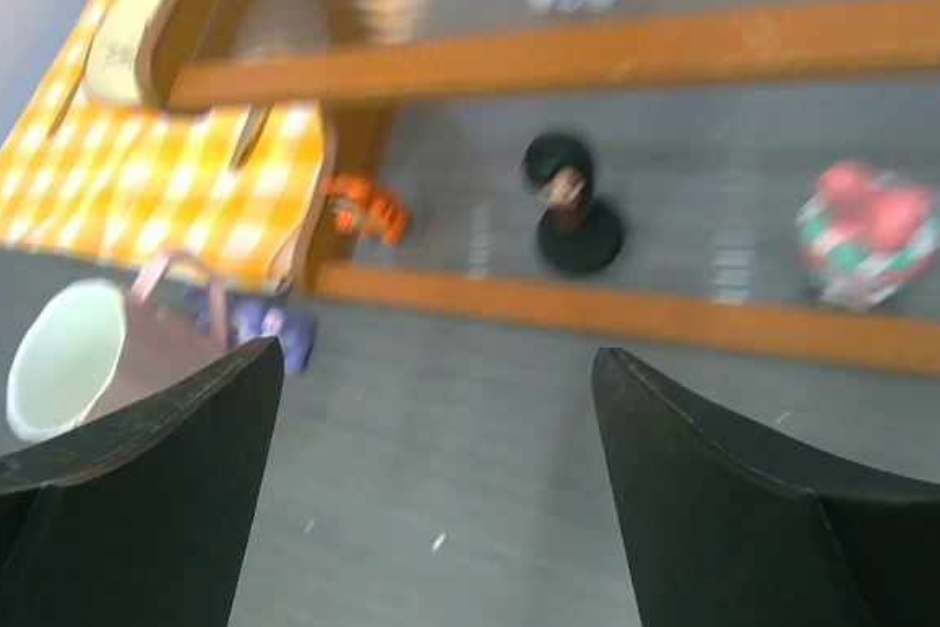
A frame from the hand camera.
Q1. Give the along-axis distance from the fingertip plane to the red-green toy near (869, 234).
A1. Approx. 2.7 inches

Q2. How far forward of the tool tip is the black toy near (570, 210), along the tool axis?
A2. Approx. 5.7 inches

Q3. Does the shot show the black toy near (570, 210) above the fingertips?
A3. Yes

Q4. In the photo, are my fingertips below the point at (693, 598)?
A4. No

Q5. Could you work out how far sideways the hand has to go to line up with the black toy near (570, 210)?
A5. 2.5 inches to the right

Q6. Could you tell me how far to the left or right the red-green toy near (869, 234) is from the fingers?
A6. 5.8 inches to the right

